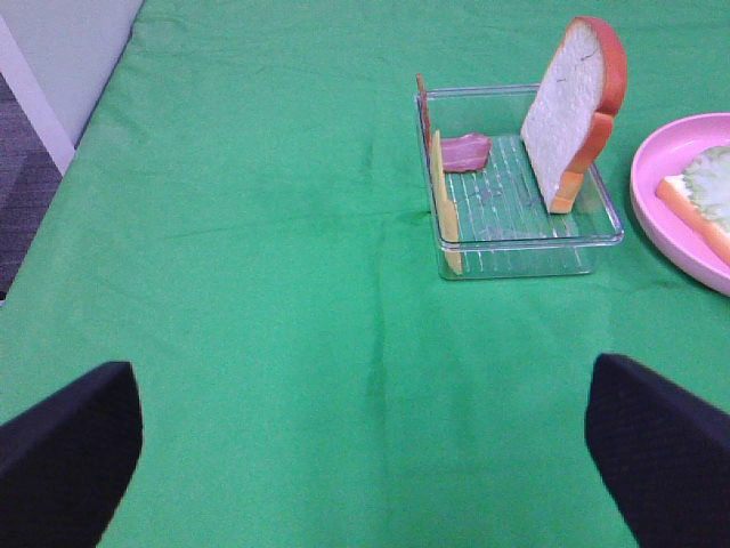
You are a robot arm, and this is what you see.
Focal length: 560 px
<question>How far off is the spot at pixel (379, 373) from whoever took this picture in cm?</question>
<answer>39.0 centimetres from the camera.</answer>
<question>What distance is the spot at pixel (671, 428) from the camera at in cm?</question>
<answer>Somewhere near 9.3 centimetres.</answer>
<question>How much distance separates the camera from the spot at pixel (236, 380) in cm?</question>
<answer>Looks like 39.0 centimetres.</answer>
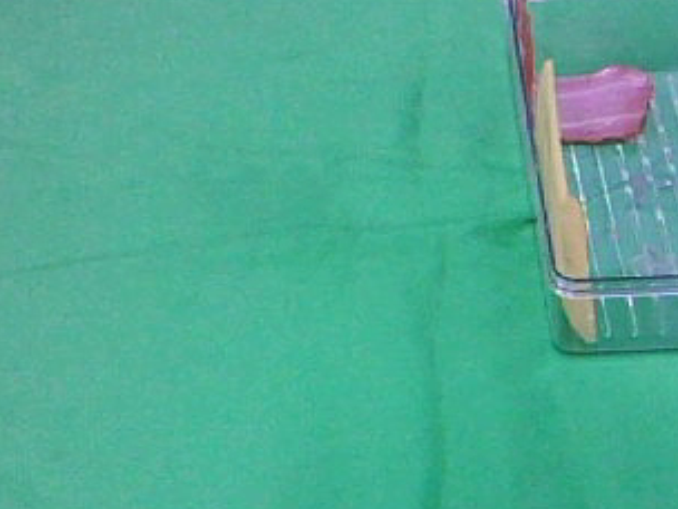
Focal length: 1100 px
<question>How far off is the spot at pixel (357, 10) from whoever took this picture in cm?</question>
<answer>59.4 centimetres from the camera.</answer>
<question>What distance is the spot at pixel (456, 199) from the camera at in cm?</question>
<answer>Somewhere near 49.5 centimetres.</answer>
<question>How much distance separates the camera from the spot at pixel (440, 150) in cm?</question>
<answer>Looks like 51.6 centimetres.</answer>
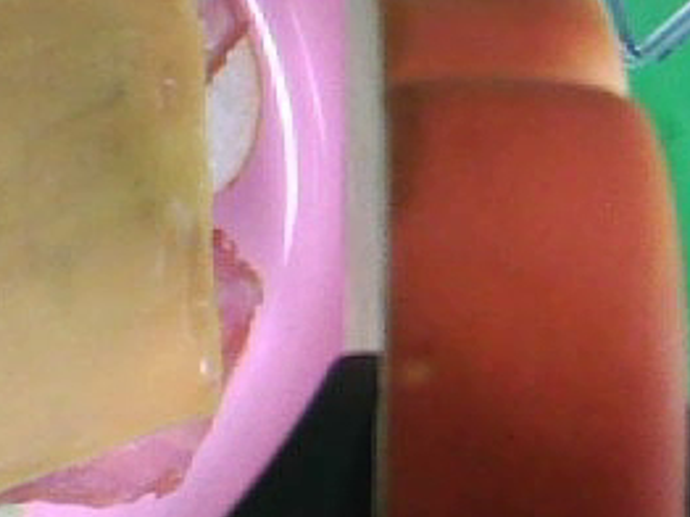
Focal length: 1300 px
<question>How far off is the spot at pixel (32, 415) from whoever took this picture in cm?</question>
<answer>22.5 centimetres from the camera.</answer>
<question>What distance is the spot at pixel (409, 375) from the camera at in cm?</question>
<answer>Somewhere near 7.3 centimetres.</answer>
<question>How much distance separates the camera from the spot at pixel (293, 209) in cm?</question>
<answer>Looks like 27.3 centimetres.</answer>
